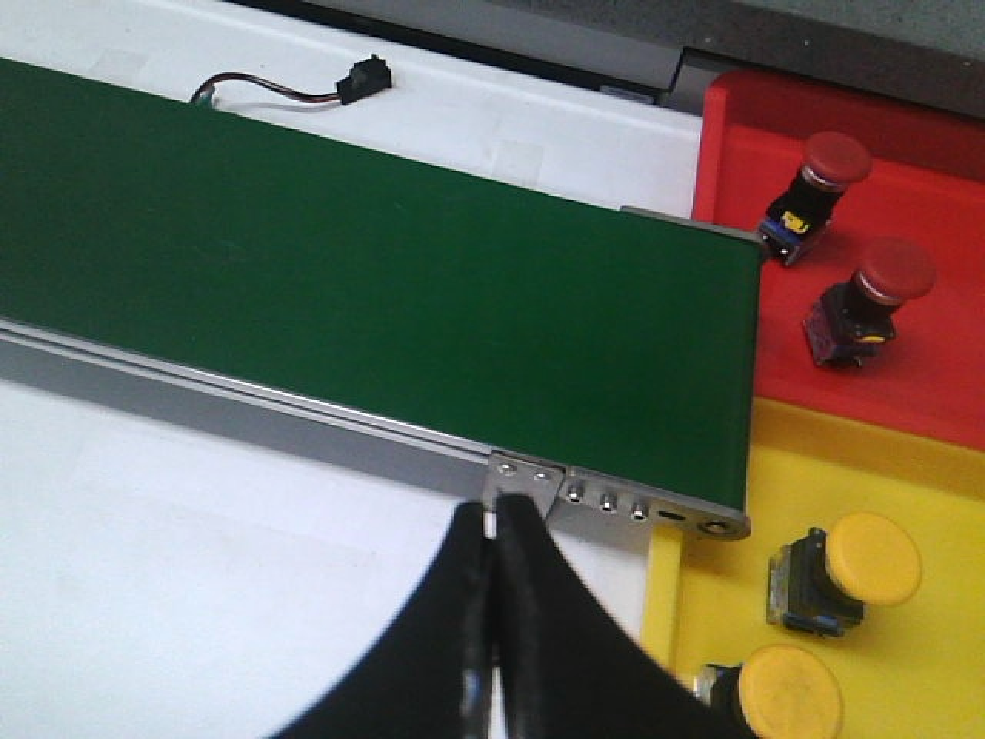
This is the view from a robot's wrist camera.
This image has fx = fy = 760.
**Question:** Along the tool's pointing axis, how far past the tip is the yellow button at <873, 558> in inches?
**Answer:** About 6.3 inches.

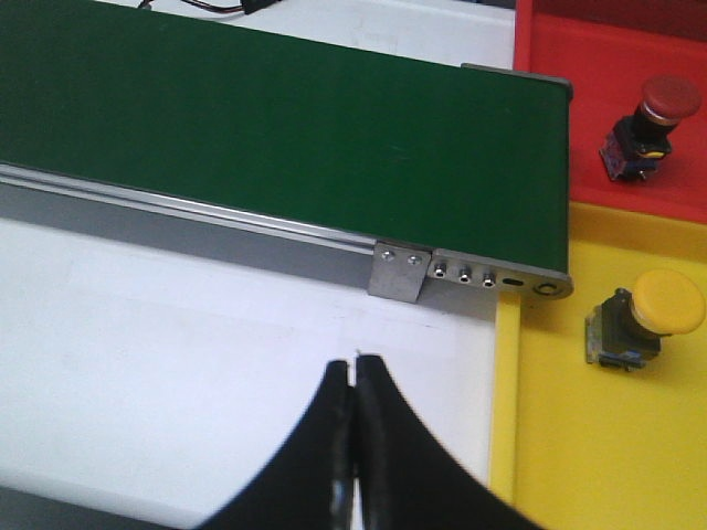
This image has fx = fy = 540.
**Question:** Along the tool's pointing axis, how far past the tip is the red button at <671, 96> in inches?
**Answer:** About 11.2 inches.

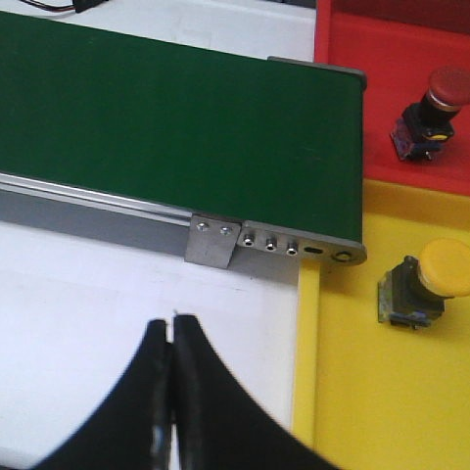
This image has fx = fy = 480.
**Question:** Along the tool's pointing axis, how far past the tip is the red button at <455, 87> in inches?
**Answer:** About 11.2 inches.

